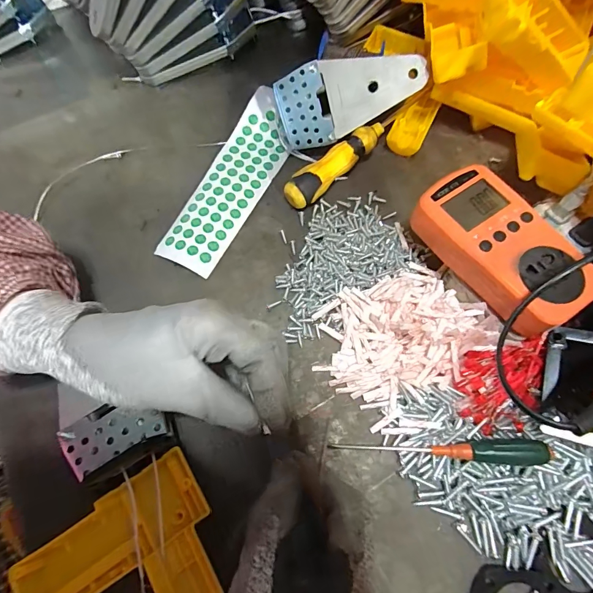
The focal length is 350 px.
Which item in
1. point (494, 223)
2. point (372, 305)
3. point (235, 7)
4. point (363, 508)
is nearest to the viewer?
point (363, 508)

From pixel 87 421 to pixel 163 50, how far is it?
1.214 feet

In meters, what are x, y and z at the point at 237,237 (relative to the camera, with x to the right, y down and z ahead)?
(-0.055, -0.055, 0.325)

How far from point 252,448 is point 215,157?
273 mm

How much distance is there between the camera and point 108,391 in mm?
191

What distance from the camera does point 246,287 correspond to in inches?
12.12

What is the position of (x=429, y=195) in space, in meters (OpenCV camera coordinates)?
(0.100, -0.076, 0.262)

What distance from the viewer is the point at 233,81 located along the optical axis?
405mm

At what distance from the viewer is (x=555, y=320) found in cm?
22.5

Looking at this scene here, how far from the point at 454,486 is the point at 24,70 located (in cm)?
62.7

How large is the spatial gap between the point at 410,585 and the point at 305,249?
0.26 m

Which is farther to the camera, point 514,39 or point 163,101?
point 163,101

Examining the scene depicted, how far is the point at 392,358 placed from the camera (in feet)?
0.89

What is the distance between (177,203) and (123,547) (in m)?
0.28

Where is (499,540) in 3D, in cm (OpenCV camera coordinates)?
(13.5, 16.2, 23.4)

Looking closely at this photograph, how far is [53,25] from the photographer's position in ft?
1.42

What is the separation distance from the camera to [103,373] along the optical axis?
188 mm

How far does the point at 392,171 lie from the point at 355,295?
147mm

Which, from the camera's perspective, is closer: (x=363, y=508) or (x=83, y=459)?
(x=363, y=508)

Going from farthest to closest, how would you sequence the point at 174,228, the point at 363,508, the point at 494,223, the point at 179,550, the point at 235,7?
1. the point at 235,7
2. the point at 174,228
3. the point at 494,223
4. the point at 179,550
5. the point at 363,508

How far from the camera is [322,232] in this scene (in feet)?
1.06

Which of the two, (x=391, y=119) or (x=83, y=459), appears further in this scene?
(x=391, y=119)

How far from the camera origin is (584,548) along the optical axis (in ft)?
0.75
